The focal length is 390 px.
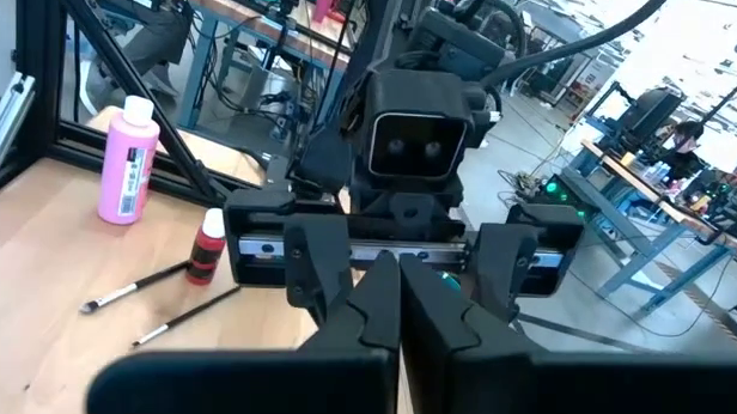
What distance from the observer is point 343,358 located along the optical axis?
0.035m

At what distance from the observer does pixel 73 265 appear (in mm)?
416

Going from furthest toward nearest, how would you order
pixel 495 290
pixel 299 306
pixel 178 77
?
1. pixel 178 77
2. pixel 299 306
3. pixel 495 290

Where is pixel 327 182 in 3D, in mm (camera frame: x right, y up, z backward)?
(-60, 36, -566)

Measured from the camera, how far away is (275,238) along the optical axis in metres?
0.197

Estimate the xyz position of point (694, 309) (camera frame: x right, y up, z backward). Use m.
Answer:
(3.044, -0.955, -3.645)

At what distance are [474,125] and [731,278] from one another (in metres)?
5.169

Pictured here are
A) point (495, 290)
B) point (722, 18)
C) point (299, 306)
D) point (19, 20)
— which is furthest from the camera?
point (722, 18)

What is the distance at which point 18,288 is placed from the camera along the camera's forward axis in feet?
1.220

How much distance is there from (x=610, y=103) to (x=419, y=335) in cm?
464.9

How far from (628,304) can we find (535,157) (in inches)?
91.00

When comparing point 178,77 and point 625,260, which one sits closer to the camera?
point 178,77

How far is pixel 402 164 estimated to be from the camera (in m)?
0.200

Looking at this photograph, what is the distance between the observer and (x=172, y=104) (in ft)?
7.234

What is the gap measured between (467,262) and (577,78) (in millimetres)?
5730

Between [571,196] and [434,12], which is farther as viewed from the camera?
[571,196]

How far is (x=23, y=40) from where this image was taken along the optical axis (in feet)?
1.410

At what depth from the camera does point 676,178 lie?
2.958m

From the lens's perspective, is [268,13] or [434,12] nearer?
[434,12]

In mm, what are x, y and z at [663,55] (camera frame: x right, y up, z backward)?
(3188, 1635, -4190)

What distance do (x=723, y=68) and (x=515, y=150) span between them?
6.849 feet

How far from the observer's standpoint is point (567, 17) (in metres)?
4.758

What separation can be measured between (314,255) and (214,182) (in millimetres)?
452
